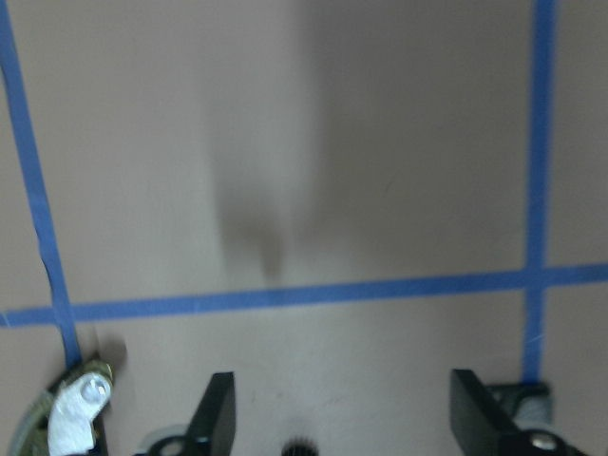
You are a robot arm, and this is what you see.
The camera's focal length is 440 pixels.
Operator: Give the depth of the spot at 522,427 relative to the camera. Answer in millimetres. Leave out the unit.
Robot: 226
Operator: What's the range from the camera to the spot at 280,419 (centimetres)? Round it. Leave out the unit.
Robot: 24
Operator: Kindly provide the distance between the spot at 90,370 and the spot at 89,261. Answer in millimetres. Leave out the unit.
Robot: 54
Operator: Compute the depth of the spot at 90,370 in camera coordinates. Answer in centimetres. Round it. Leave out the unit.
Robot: 22
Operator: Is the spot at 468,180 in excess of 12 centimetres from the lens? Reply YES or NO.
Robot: YES
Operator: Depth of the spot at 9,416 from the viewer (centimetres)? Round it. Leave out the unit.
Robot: 24
